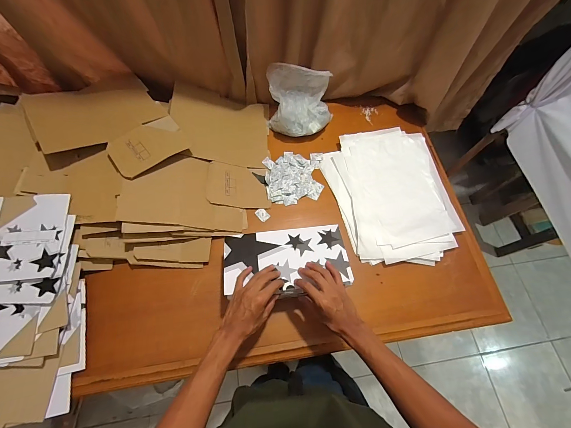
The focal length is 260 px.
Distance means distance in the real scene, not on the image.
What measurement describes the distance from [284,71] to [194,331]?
758 mm

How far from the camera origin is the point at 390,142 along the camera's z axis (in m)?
0.863

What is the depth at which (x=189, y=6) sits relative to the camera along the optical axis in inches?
23.37

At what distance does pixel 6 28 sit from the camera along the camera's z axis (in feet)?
2.145

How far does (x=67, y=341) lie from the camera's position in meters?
0.596

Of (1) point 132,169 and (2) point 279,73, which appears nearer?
(1) point 132,169

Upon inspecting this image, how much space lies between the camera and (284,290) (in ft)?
1.854

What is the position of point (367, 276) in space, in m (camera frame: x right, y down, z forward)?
(0.220, 0.170, 0.716)

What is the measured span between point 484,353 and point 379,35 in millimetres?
1582

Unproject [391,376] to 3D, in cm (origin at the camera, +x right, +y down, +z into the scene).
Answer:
(17.5, 26.9, 44.1)

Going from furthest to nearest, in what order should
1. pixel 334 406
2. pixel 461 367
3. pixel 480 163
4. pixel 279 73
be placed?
pixel 480 163 → pixel 461 367 → pixel 279 73 → pixel 334 406

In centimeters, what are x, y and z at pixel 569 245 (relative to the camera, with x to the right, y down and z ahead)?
(88.2, 9.8, 83.1)

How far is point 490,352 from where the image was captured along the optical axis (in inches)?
54.68

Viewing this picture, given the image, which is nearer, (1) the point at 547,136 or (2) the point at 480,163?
(1) the point at 547,136

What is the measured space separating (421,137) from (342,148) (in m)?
0.273

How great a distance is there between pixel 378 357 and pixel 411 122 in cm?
79.1

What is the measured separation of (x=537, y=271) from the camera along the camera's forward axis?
154.6 cm

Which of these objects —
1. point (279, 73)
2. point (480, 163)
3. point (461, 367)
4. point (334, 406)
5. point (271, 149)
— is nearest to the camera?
point (334, 406)

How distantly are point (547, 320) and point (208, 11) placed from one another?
2.127 meters

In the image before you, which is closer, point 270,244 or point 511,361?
point 270,244

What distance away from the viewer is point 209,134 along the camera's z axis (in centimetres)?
79.9

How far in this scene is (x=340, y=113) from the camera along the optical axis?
0.946 meters

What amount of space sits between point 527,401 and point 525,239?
2.644 feet
